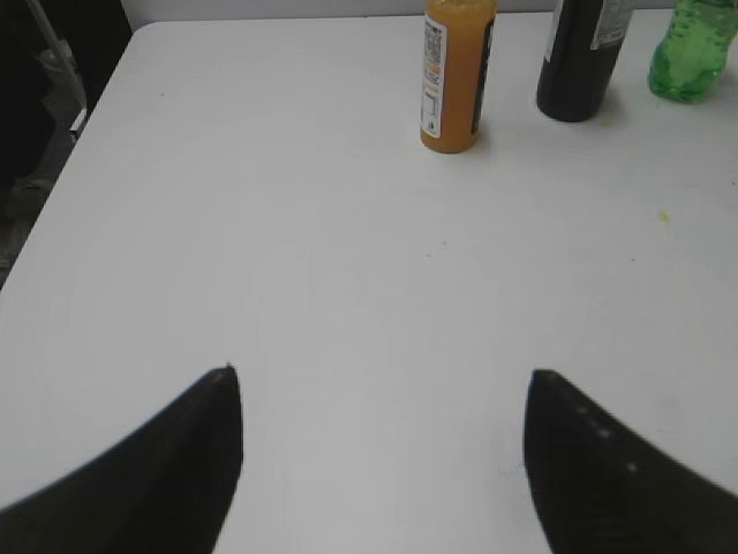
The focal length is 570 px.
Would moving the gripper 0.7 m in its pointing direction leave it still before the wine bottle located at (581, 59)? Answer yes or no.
no
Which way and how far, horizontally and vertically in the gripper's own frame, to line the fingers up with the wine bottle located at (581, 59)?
Move the gripper 0.170 m right and 0.060 m up.
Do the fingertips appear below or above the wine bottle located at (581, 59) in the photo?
The fingertips appear below the wine bottle located at (581, 59) in the photo.
